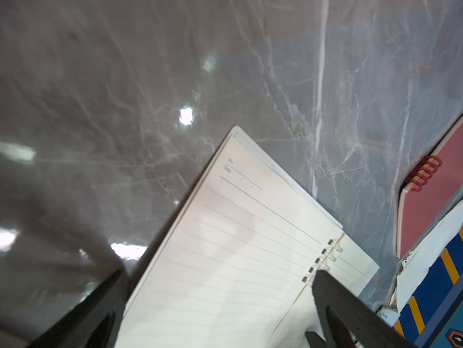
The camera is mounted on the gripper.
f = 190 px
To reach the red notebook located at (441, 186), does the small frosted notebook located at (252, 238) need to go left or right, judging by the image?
right

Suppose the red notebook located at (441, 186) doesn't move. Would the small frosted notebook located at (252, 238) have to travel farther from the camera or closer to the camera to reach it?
farther

